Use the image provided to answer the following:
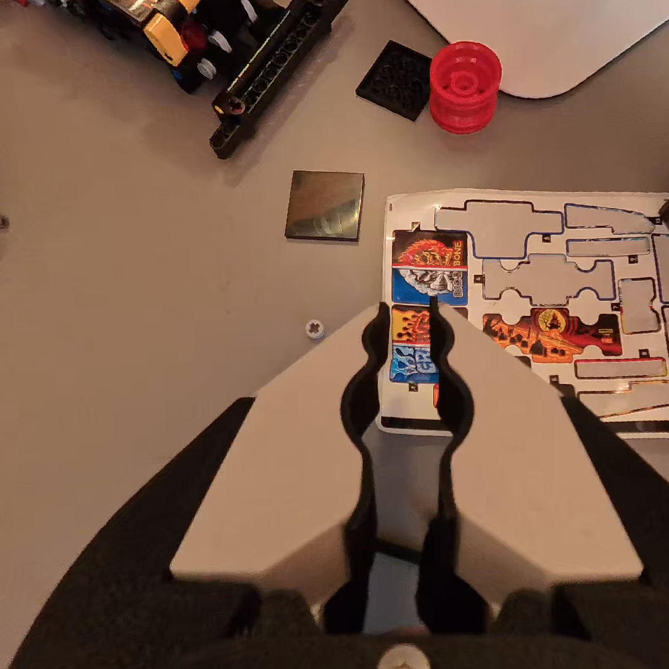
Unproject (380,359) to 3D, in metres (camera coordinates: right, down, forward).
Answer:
(0.013, 0.007, 0.122)

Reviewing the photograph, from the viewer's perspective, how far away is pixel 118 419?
208 mm

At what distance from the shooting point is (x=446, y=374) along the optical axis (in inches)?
3.95

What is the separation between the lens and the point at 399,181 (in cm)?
21.3

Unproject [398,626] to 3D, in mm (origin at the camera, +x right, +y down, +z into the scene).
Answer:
(24, 108, 165)

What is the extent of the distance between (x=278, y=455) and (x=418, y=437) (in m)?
0.110

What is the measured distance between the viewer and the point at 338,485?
7.5 centimetres

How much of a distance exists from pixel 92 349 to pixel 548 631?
0.692 ft

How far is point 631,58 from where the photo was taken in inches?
8.09

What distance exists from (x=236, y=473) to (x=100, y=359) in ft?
0.523

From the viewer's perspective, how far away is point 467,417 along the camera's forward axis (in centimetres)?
8.8

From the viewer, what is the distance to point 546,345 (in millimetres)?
179

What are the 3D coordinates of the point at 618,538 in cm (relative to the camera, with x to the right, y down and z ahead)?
(4.1, 3.0, 6.1)

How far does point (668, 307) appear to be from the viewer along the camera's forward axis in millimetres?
171

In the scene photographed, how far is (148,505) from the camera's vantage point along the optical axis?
7.6cm

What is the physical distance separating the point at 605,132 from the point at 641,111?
0.020 metres
